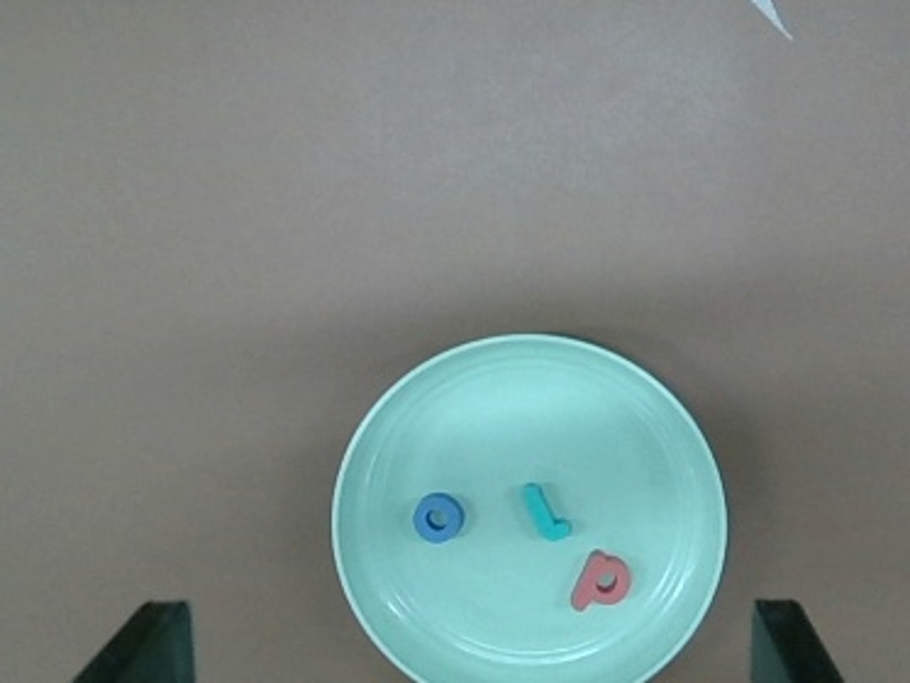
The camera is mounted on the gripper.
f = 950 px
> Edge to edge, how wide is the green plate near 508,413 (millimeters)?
196 mm
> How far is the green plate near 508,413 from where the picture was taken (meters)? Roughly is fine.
0.49 m
